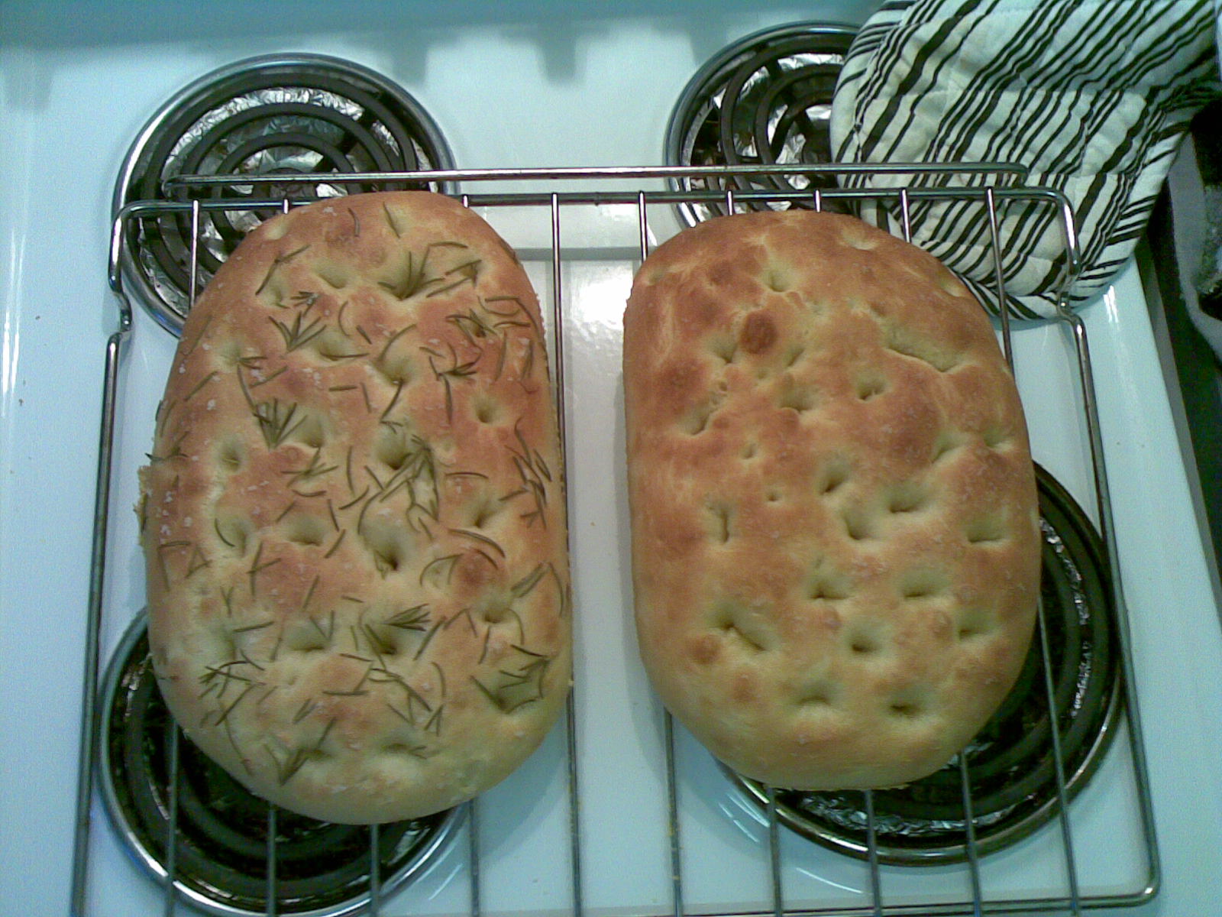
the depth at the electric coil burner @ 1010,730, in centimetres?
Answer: 72.1 cm.
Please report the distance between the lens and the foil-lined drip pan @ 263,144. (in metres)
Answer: 0.805 m.
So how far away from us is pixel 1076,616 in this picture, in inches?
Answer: 28.9 in.
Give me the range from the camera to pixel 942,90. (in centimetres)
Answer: 80.0 cm.
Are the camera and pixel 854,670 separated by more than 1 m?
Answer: Nope.
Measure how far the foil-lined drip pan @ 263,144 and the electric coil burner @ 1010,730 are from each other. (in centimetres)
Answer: 58.3 cm.
